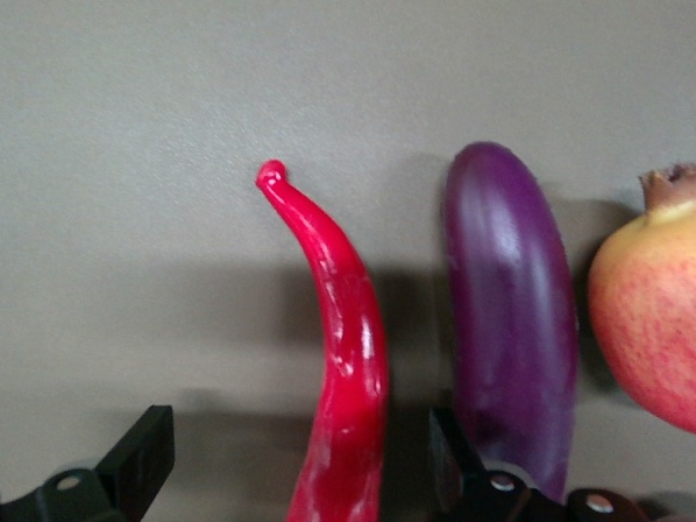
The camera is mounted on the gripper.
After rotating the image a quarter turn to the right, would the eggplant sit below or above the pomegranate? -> Above
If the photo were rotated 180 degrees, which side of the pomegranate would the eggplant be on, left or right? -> Right
